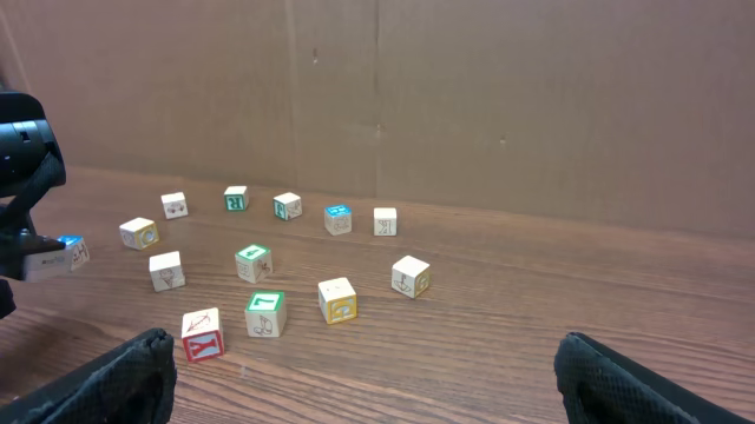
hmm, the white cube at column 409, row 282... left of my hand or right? Right.
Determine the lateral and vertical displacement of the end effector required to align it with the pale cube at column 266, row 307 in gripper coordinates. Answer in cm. 9.9 cm to the left / 15.2 cm down.
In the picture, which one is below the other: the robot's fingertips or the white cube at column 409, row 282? The robot's fingertips.
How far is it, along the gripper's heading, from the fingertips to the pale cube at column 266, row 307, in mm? 204 mm.
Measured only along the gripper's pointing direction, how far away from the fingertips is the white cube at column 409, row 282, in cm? 26.3 cm.
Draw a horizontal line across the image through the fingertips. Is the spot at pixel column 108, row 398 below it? Yes.
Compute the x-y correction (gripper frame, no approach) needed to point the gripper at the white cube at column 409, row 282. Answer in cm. 3.6 cm to the right / 16.4 cm down.
